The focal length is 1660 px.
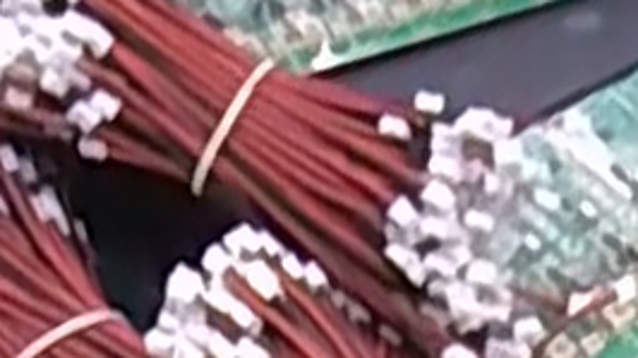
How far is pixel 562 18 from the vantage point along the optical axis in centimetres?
53.8

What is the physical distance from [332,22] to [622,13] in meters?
0.099

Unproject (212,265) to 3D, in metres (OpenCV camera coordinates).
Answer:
(-0.026, 0.021, 0.398)

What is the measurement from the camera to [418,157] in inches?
16.19

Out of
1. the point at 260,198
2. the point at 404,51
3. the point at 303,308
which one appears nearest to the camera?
the point at 303,308

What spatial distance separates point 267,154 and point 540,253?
91mm

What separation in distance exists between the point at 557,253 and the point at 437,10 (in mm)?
99

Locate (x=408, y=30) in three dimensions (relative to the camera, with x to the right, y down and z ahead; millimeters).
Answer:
(28, -47, 519)

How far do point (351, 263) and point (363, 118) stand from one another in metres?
0.037

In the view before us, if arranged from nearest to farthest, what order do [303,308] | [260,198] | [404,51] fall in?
[303,308] < [260,198] < [404,51]

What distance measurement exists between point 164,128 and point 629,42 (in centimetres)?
17.6

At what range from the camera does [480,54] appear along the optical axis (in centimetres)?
52.4

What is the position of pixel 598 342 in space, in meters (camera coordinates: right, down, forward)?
(0.075, 0.044, 0.446)

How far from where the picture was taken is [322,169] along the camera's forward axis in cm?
42.2

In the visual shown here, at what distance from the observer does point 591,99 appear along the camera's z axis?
51.3 centimetres

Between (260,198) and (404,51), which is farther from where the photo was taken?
(404,51)

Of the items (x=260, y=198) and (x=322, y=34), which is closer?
(x=260, y=198)

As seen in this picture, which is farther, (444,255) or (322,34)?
(322,34)

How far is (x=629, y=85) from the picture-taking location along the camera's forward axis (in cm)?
51.9

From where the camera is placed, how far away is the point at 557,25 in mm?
535

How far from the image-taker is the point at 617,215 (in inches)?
19.01

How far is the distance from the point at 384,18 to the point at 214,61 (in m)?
0.103

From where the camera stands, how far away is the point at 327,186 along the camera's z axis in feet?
1.385
